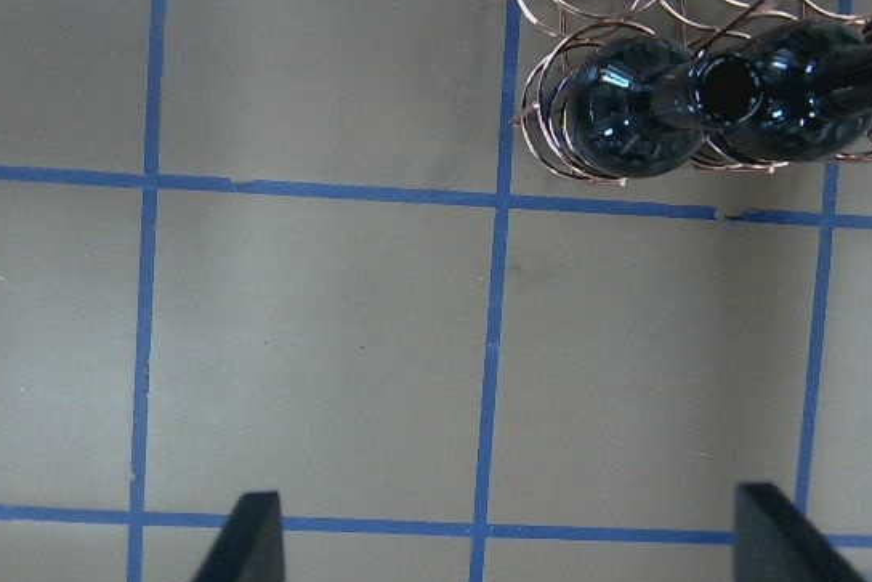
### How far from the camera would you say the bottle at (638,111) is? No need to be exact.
34 centimeters

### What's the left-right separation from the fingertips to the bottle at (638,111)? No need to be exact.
right by 8 centimeters

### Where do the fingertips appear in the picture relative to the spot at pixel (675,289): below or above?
below

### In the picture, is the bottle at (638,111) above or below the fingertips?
above

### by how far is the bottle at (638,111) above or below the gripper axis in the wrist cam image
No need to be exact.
up by 9 centimeters

